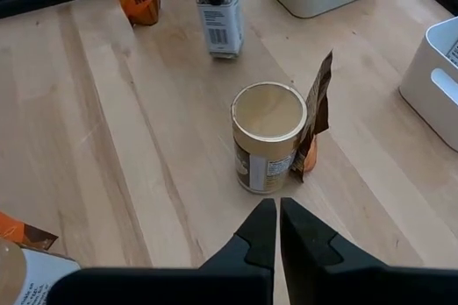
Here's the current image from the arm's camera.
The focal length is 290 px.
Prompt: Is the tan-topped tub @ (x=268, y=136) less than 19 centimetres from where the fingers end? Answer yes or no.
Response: Yes.

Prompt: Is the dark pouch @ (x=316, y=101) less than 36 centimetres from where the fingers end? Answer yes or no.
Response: Yes.

